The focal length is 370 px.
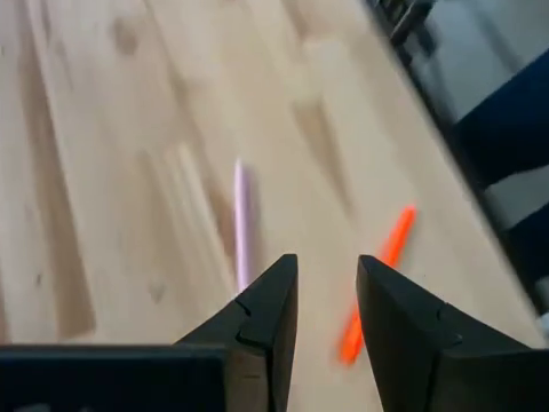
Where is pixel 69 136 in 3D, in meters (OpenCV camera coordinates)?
(-0.147, -0.050, 0.276)

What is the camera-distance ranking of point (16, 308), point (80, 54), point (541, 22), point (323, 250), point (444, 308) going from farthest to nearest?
point (541, 22), point (80, 54), point (323, 250), point (16, 308), point (444, 308)

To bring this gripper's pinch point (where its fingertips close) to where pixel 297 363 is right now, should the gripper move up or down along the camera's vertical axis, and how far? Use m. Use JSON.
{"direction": "down", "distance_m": 0.086}

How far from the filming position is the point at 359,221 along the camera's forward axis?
0.977 ft

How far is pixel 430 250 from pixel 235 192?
0.17 m

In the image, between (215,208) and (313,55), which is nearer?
(215,208)

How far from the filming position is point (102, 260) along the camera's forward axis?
249mm

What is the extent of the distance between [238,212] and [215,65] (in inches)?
5.41

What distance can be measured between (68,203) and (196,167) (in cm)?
8.9

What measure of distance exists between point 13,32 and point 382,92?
1.028 feet

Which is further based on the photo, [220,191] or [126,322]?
[220,191]

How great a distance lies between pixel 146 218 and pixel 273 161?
0.348ft

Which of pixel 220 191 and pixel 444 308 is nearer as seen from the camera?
pixel 444 308

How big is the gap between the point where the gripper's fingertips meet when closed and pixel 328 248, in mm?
177

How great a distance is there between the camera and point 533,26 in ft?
6.36

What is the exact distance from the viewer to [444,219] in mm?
315

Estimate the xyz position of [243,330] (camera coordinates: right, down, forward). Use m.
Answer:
(-0.005, 0.021, 0.064)

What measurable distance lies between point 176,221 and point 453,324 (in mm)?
229

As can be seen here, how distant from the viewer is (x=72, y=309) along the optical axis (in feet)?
0.77

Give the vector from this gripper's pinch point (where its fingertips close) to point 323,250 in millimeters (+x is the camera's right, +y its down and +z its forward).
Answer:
(20, 14, 174)

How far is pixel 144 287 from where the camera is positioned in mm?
247

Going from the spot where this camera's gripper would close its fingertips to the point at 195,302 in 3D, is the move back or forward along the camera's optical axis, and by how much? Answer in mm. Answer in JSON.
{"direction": "forward", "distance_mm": 141}

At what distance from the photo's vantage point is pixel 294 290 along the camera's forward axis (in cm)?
8.8

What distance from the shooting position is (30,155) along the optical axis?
0.27m

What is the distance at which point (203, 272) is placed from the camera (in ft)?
0.85

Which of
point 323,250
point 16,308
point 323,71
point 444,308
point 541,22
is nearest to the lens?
point 444,308

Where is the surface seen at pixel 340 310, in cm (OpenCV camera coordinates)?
(4.8, 7.6, 26.7)
